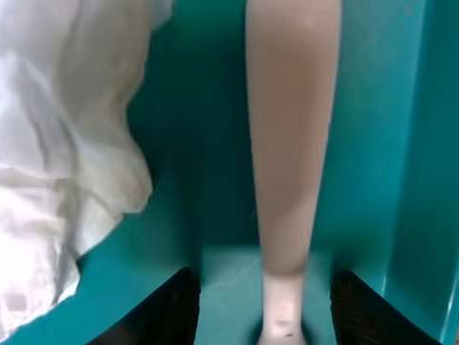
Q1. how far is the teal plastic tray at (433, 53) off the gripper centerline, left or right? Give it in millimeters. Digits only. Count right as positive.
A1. +41

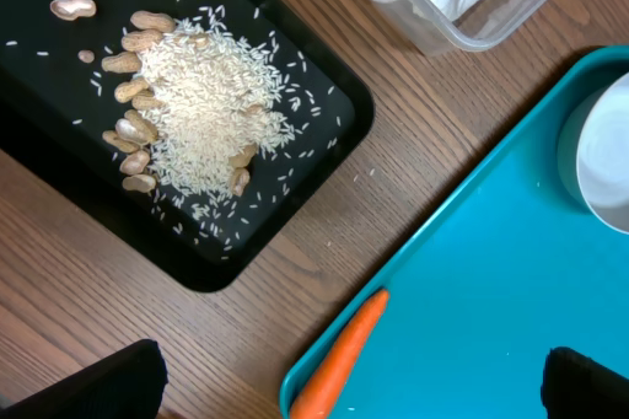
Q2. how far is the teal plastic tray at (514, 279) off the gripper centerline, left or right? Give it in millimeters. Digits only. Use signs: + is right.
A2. +136

